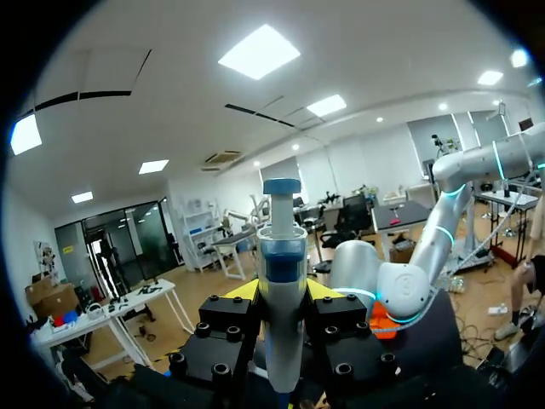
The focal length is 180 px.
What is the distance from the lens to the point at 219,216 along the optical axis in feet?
16.730

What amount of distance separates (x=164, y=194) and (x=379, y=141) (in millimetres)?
6389

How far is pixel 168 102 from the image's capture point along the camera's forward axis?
1426 mm

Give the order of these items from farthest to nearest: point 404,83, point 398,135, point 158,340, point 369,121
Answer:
point 398,135 → point 369,121 → point 404,83 → point 158,340

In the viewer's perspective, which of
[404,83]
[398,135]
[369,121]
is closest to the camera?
[404,83]

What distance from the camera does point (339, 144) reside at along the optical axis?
15.704ft

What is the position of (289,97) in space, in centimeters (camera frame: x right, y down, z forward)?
(12.7, -165.4, 220.0)

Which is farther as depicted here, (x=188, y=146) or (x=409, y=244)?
(x=188, y=146)

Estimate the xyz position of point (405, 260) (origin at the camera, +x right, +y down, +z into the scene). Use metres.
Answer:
(1.546, 0.582, 1.802)

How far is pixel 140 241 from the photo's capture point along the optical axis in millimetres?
4272

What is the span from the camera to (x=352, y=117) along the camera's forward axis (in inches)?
121.07

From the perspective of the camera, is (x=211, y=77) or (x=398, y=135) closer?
(x=211, y=77)

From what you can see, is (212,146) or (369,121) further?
(369,121)

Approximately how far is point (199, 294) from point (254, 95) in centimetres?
331.2

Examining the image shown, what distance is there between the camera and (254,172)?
6.580 meters

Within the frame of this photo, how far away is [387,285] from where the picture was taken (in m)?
0.263

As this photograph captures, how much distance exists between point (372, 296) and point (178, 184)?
516.2cm

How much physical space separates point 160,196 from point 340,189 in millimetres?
5652

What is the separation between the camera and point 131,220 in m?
4.152

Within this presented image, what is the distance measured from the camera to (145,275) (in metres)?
4.138

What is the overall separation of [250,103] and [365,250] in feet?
8.058

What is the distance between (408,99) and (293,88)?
2391 mm

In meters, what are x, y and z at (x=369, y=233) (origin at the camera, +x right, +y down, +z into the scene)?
(1.958, 0.437, 3.674)
